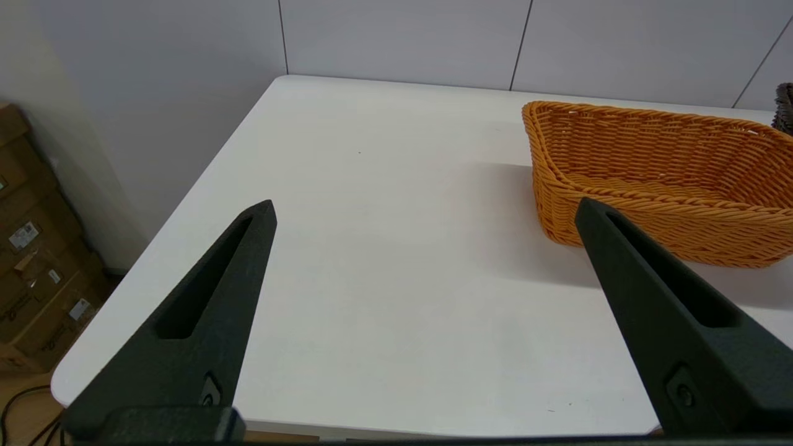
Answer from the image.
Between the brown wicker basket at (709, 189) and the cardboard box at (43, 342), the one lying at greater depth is the cardboard box.
